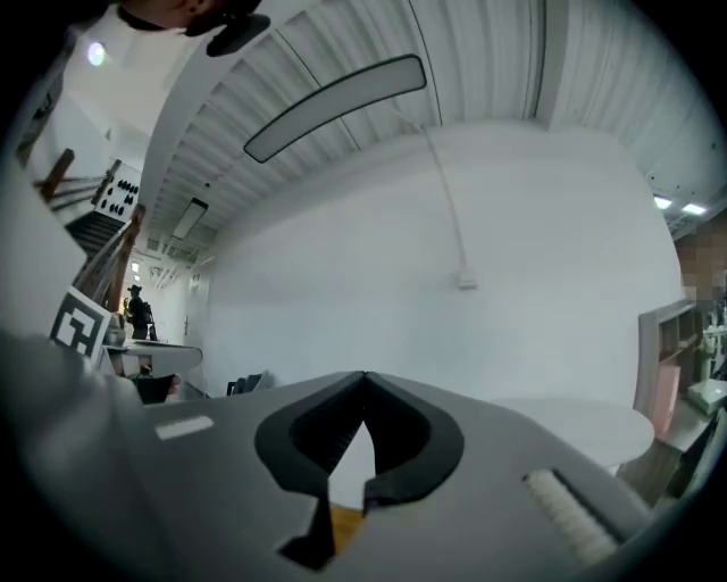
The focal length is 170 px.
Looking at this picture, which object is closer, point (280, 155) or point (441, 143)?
point (441, 143)

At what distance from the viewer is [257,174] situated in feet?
4.524

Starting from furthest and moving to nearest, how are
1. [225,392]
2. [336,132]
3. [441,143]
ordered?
[225,392]
[336,132]
[441,143]

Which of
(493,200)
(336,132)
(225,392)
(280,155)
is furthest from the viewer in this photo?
(225,392)

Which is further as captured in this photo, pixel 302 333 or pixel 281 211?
pixel 281 211

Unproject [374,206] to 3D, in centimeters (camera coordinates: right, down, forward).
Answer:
(4.8, -52.8, 104.0)

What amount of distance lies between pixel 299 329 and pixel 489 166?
1.604 metres

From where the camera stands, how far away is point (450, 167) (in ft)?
2.881

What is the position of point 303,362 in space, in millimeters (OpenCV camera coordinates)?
(-409, 482, 1022)

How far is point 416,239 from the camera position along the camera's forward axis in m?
0.885

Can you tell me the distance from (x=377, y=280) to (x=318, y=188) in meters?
1.020

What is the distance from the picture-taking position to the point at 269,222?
5.006ft

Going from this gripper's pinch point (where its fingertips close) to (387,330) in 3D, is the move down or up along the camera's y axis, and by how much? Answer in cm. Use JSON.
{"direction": "down", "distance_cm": 16.2}

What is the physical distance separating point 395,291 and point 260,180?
1824 millimetres

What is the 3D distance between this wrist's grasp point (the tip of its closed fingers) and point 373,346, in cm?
80.1

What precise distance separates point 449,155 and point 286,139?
1042 millimetres

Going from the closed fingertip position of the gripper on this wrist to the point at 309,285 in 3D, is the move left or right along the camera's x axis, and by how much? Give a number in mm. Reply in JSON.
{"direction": "left", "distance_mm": 381}

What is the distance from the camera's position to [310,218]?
1262 mm

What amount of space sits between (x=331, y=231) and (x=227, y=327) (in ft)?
5.034

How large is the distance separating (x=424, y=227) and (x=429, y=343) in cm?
60.5

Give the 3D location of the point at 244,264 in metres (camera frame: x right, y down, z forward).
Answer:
(-1.288, -0.251, 1.571)

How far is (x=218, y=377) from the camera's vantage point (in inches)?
57.69

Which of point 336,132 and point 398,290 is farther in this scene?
point 336,132

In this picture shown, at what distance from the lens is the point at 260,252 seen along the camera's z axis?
1470 mm

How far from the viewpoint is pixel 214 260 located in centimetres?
205.8

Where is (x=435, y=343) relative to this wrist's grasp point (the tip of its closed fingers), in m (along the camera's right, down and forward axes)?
(0.329, 0.208, 0.640)

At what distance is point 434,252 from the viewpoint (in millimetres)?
833
